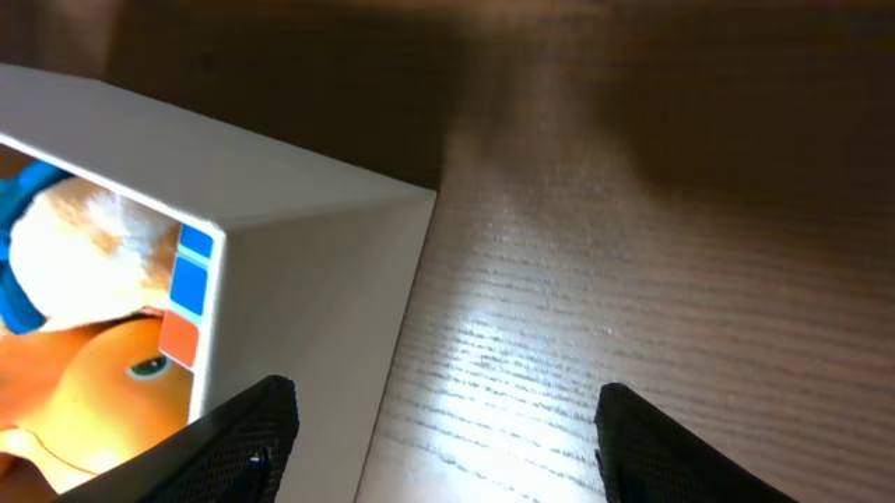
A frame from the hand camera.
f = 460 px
The distance from the fingertips to the soft toy located at 94,400 is 4.9 inches.
